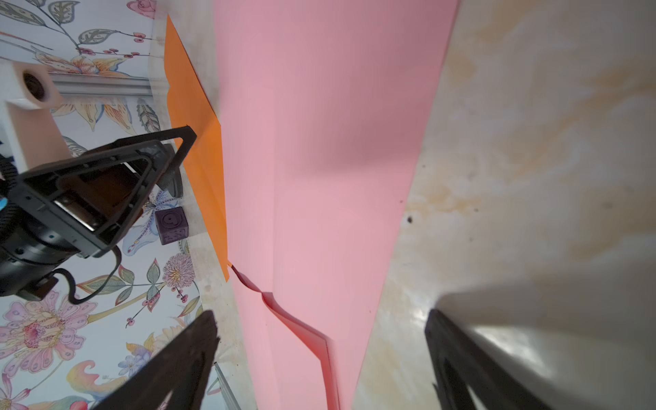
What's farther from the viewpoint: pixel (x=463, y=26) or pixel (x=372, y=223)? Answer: Pixel (x=372, y=223).
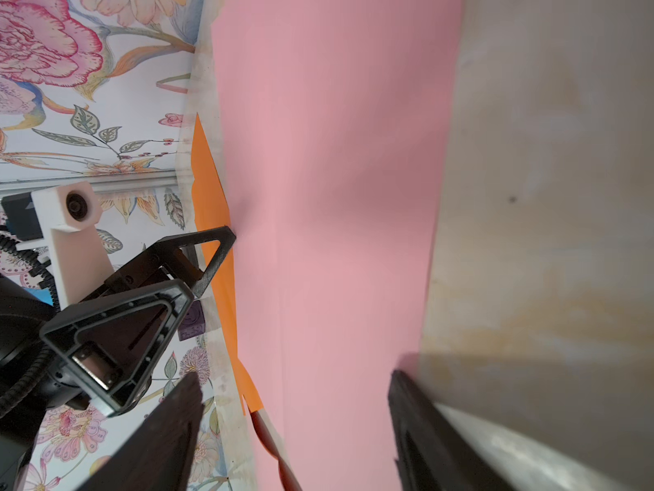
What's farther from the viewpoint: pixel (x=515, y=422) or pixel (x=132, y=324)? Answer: Pixel (x=132, y=324).
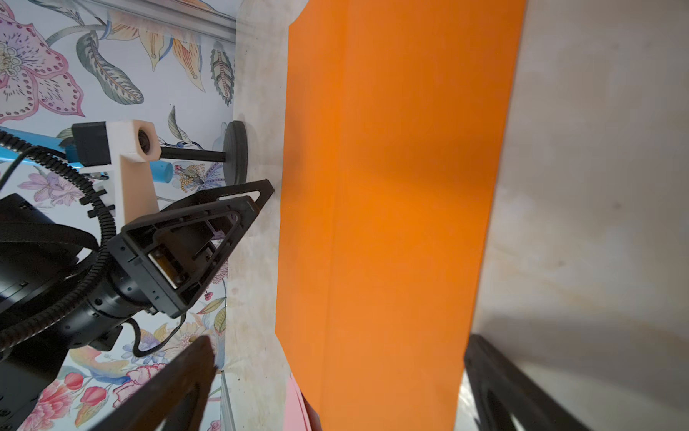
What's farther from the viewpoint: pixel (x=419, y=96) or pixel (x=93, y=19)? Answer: Pixel (x=93, y=19).
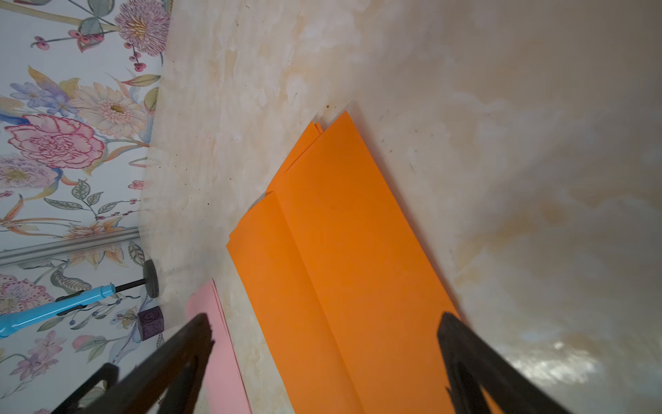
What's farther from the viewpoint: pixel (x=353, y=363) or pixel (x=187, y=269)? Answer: Pixel (x=187, y=269).
